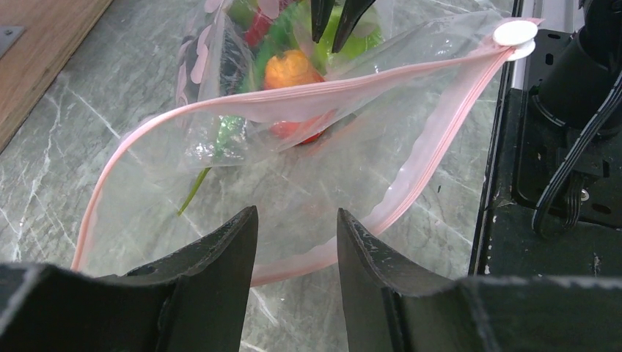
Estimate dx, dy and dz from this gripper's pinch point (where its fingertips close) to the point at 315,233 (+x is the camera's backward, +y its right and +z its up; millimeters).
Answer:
(-79, 10, -23)

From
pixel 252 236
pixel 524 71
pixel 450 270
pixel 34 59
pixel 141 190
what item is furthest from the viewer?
pixel 34 59

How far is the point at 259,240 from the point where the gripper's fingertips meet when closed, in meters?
0.090

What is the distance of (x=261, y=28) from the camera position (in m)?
0.216

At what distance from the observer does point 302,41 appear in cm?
22.5

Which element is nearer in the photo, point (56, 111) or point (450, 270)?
point (450, 270)

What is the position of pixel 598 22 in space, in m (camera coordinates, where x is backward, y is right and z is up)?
(-0.185, 0.170, 0.092)

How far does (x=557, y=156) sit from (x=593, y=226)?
0.054m

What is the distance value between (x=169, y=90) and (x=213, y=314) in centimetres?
28.9

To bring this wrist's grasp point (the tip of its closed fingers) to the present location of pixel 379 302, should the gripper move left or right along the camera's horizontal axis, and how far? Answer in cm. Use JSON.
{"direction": "right", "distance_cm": 1.9}

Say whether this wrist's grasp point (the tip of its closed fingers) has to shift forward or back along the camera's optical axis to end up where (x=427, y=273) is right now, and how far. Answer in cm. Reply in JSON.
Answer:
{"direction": "back", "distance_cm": 7.1}

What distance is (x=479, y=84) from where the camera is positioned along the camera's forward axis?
0.437 ft

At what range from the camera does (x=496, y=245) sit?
0.213m

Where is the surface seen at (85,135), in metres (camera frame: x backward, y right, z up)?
(-0.295, -0.212, 0.040)

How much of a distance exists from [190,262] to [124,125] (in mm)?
271

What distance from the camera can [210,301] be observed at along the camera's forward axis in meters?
0.081

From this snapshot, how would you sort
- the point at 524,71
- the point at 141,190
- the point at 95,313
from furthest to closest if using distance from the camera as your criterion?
1. the point at 524,71
2. the point at 141,190
3. the point at 95,313

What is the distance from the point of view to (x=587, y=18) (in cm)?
18.9

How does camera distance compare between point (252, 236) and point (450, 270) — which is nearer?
point (252, 236)

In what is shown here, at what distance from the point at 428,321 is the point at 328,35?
219 mm

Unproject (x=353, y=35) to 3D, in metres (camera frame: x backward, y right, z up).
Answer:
(-0.228, 0.031, 0.103)

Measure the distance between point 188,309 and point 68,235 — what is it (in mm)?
240

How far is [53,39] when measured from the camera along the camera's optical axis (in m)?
0.355

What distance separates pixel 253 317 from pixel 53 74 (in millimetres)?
342

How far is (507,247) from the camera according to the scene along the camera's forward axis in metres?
0.212

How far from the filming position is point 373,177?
0.815 feet

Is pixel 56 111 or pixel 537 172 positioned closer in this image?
pixel 537 172
